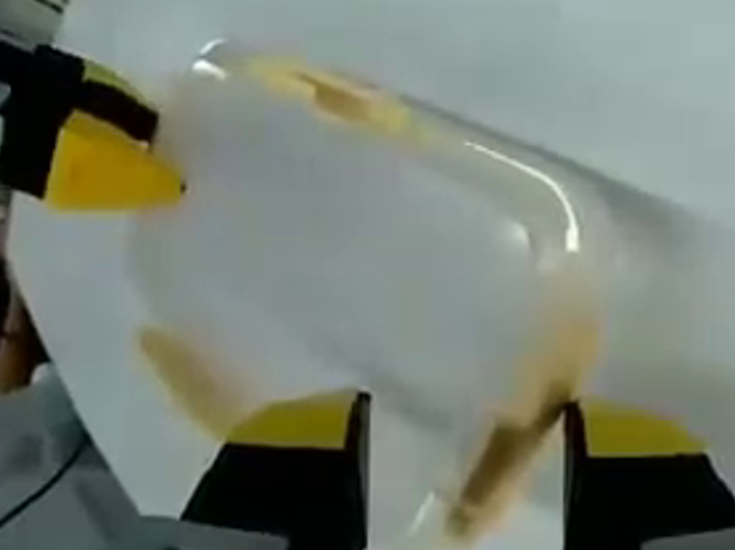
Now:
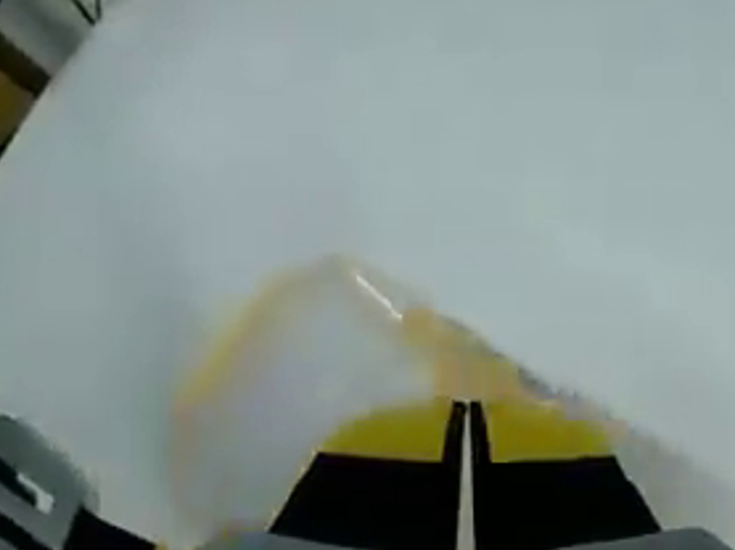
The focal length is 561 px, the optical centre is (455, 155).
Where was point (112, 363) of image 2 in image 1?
[140, 261]
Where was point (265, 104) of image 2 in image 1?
out of view
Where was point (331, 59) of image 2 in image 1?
out of view
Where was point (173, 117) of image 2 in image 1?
[142, 39]
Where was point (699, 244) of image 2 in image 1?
out of view
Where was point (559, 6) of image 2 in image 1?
out of view
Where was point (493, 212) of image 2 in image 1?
out of view
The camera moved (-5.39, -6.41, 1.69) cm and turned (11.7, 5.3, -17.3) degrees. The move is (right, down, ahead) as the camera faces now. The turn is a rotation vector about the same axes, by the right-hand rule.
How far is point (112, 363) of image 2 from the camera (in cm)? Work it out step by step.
Same point in image 1: (140, 261)
Lens distortion: too large to triangulate
Estimated depth ≈ 28.3 cm
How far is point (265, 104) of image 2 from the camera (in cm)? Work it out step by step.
Same point in image 1: out of view, so can't triangulate
Estimated depth ≈ 34.2 cm
